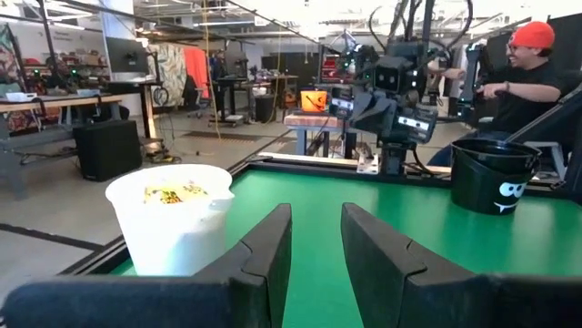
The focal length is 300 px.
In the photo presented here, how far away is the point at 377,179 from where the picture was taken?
70.7 cm

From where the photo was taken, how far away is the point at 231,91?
5.48 metres

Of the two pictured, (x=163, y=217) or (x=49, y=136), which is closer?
(x=163, y=217)

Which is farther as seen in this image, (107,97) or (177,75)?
(177,75)

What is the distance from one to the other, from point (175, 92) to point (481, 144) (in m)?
5.13

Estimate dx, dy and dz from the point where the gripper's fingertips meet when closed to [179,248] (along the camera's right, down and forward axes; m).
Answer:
(-0.134, 0.070, 0.211)

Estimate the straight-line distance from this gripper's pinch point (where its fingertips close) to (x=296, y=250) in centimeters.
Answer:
33.8

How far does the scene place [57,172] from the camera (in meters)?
3.42

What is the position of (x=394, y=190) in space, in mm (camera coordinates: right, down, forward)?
(224, 53, 651)

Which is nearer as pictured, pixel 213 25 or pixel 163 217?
pixel 163 217

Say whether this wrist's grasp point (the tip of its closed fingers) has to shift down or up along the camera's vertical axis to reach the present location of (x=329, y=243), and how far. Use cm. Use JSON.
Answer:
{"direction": "down", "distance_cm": 9.7}

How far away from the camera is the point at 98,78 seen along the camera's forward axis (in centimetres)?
372.3

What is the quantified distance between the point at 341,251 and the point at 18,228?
2812 mm

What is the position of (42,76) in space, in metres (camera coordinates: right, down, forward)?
(-2.998, -1.075, 3.483)

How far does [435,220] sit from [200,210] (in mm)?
407

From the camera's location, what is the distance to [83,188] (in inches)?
117.26

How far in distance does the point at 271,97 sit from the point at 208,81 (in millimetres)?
1163

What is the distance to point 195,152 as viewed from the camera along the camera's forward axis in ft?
13.67

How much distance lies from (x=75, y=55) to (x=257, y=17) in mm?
2977

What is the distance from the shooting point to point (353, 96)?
51.4cm

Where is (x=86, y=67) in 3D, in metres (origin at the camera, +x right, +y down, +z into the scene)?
(-2.829, -1.357, 3.997)

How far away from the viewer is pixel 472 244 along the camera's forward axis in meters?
0.45

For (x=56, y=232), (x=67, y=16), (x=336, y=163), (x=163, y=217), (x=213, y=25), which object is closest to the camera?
(x=163, y=217)

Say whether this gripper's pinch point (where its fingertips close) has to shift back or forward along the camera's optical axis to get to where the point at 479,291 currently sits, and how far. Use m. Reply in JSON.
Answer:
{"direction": "back", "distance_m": 0.070}

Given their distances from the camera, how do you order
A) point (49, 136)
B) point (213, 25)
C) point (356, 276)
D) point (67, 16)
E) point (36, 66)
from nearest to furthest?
point (356, 276) → point (49, 136) → point (36, 66) → point (67, 16) → point (213, 25)

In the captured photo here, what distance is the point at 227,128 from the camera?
548.5 cm

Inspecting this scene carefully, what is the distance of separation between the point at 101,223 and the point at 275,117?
3909mm
